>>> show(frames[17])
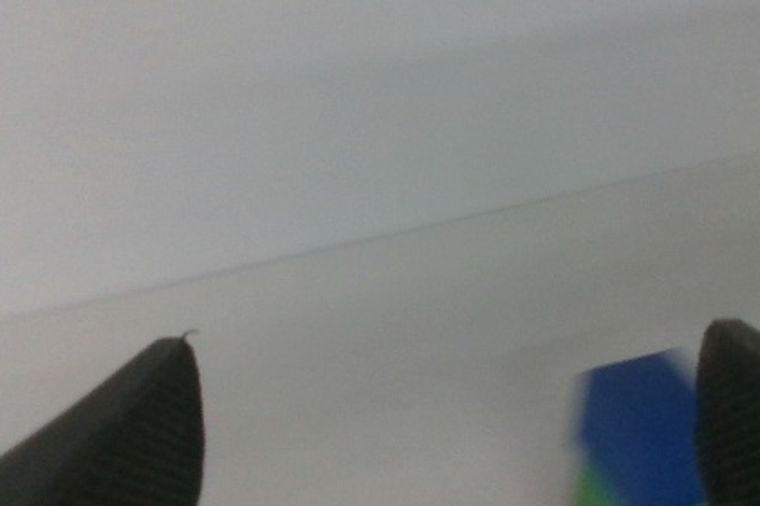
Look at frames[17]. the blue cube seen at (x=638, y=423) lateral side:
right
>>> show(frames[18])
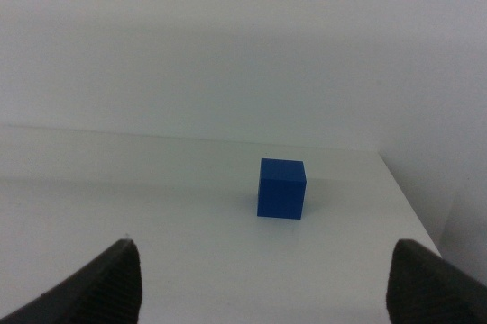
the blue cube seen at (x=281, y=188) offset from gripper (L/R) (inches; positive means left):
-1.3
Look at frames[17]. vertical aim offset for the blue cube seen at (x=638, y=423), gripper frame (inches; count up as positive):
-6.1
